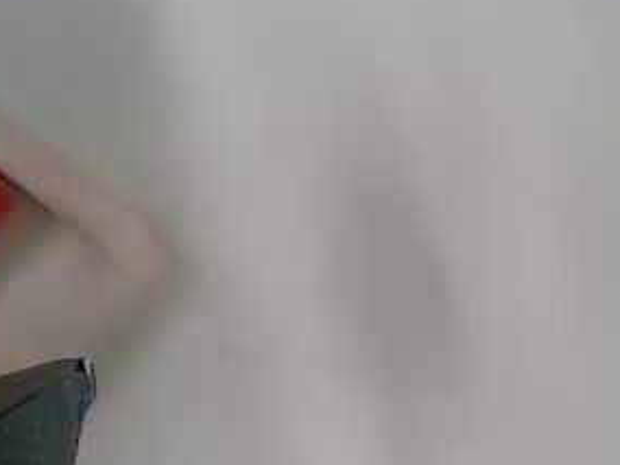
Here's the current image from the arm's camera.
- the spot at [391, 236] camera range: 19 centimeters.
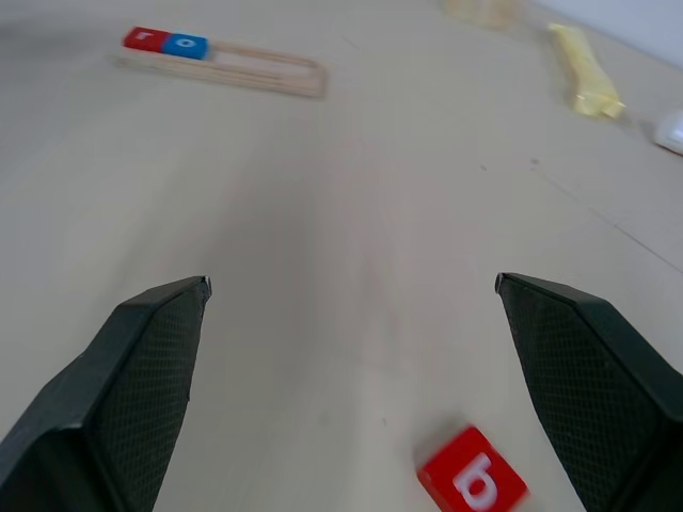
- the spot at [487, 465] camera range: 16 centimeters.
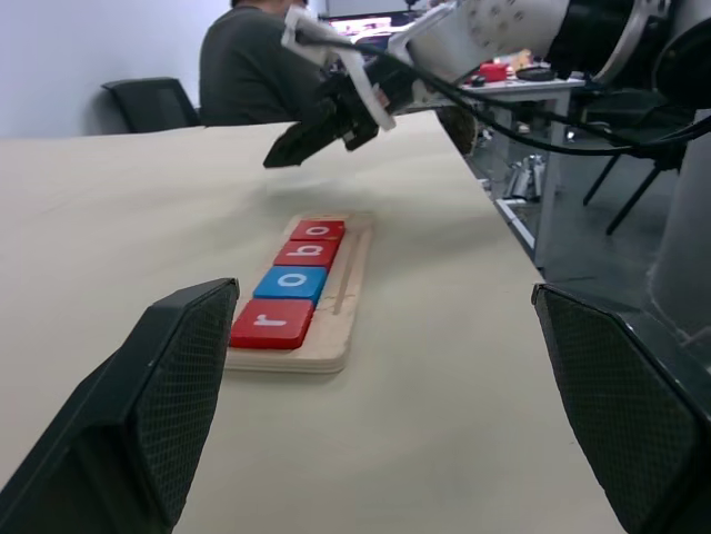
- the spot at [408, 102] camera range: 32 centimeters.
